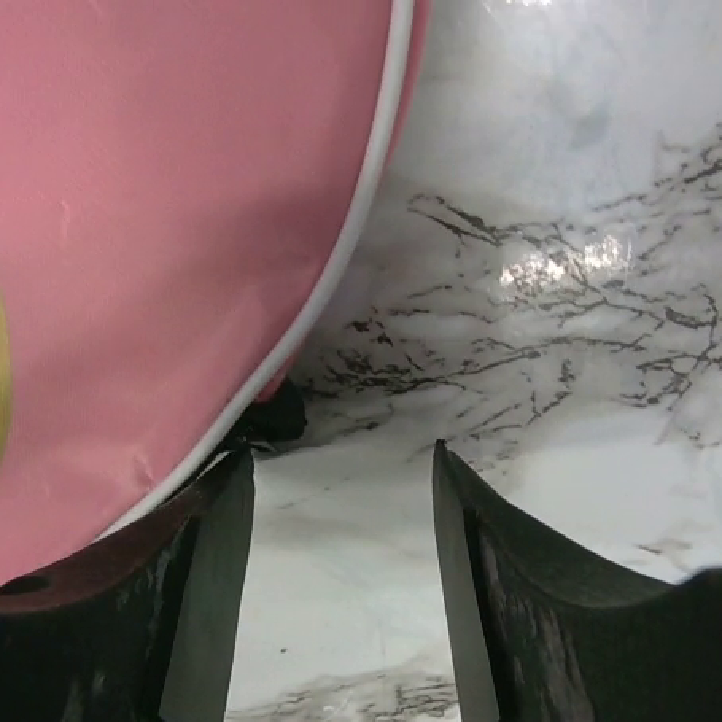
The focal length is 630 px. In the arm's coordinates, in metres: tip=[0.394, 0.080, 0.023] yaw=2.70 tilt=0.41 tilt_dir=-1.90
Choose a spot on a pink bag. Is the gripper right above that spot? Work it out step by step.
Pink bag: at (113, 194)
Where the gripper would land: (343, 451)
Error right in the picture ≈ -0.043 m
Error up in the picture ≈ 0.064 m
Picture right, in the arm's axes = (cos(yaw), sin(yaw)) = (cos(2.70), sin(2.70)) = (-0.904, 0.427)
Picture up, in the arm's axes = (-sin(yaw), cos(yaw)) = (-0.427, -0.904)
Move = error right × picture right + error up × picture up = -0.043 × (-0.904, 0.427) + 0.064 × (-0.427, -0.904) = (0.012, -0.076) m
Goal = tip + move = (0.394, 0.080) + (0.012, -0.076) = (0.406, 0.004) m
Distance to move = √(0.012² + (-0.076)²) = 0.077 m
Lined up (within 0.02 m)? 0.077 ≥ 0.02, so no
